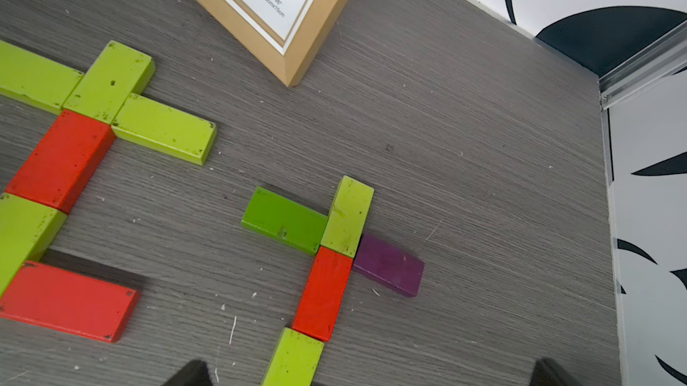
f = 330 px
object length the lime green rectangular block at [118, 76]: 0.057 metres
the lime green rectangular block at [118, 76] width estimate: 0.032 metres
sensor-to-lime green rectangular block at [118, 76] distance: 0.240 metres
